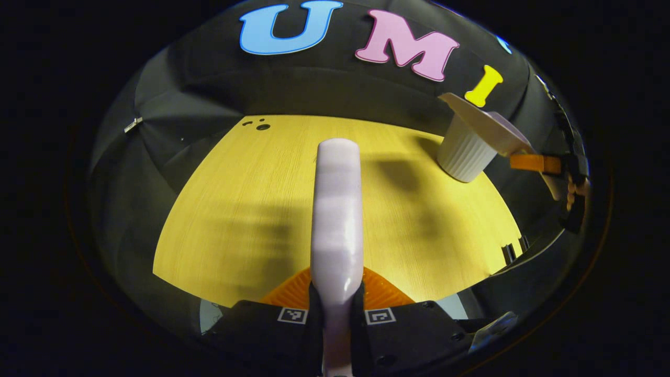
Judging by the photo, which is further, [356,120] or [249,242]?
[356,120]

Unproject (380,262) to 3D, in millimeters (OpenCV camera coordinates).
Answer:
(82, 143, 264)

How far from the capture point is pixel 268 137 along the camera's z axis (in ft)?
1.648

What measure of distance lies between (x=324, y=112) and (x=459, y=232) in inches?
26.51

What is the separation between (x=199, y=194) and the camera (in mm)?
314

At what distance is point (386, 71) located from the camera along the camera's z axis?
42.8 centimetres

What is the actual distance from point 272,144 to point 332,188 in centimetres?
43.4

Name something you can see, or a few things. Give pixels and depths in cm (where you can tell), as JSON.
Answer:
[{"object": "yellow table", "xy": [235, 209], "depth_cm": 30.4}, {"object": "bin", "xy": [463, 154], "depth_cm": 39.0}, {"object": "small pale broom", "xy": [336, 209], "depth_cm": 11.6}, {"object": "dustpan", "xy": [487, 128]}]

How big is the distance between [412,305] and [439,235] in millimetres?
315

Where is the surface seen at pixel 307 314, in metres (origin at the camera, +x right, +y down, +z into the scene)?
(-0.014, 0.071, 0.062)

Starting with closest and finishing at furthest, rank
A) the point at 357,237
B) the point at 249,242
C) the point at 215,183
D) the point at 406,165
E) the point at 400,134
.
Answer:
1. the point at 357,237
2. the point at 249,242
3. the point at 215,183
4. the point at 406,165
5. the point at 400,134

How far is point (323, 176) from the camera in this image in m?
0.126

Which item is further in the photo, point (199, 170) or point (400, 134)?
point (400, 134)

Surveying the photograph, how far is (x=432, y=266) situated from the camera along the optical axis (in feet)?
0.847

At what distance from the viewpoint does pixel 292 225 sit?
29.8cm

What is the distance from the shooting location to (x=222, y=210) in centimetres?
29.8

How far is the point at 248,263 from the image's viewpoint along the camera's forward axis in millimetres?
233
